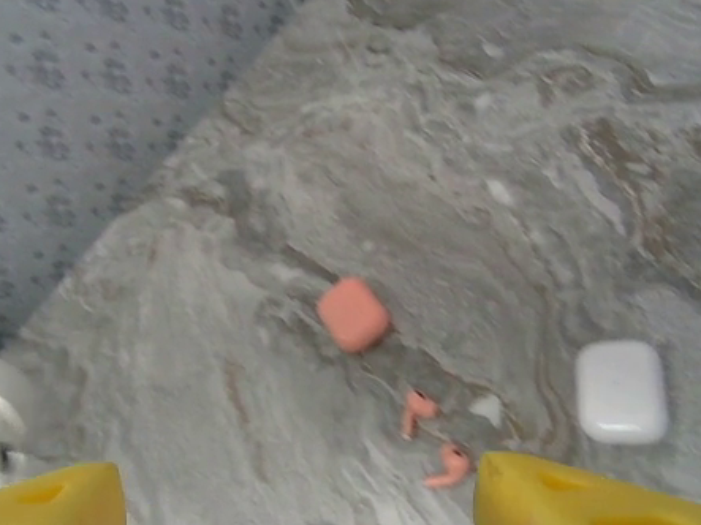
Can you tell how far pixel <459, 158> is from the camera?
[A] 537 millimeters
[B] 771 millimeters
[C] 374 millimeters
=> A
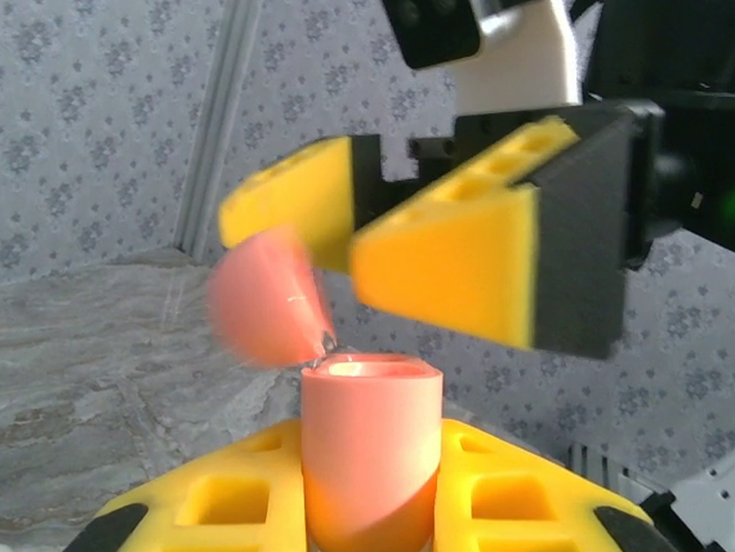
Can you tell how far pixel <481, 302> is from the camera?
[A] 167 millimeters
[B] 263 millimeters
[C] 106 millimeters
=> C
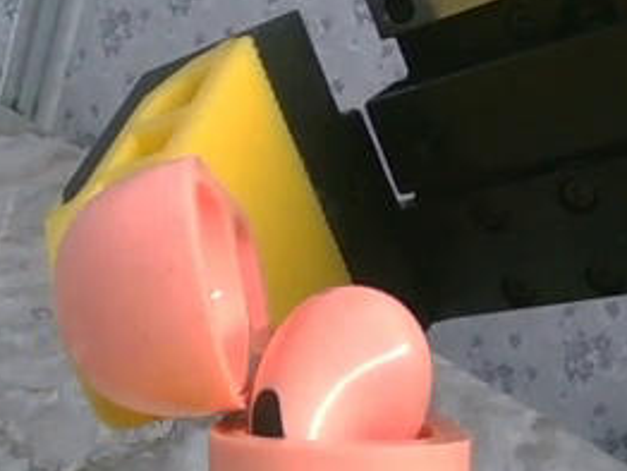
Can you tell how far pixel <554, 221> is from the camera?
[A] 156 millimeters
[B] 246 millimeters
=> A
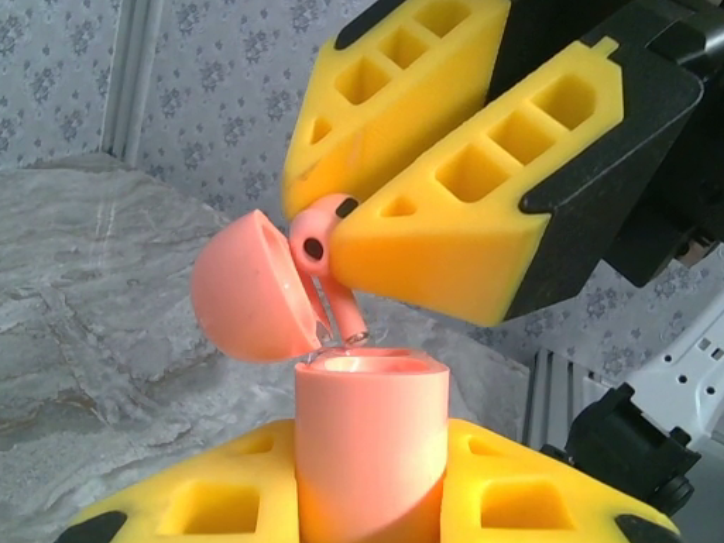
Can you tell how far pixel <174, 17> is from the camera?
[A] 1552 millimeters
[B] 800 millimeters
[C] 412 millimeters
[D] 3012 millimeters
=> B
